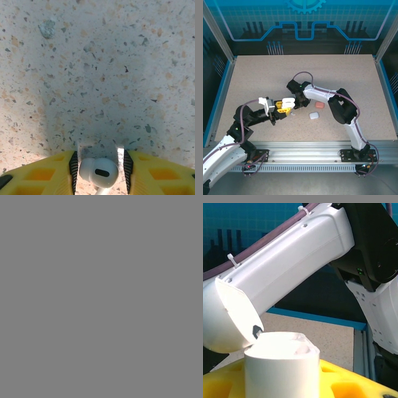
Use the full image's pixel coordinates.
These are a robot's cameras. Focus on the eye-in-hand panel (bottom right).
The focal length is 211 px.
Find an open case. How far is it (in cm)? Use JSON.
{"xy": [279, 372], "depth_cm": 5.0}
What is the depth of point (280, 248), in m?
0.201
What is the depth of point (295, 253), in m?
0.208
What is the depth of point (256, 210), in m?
0.771
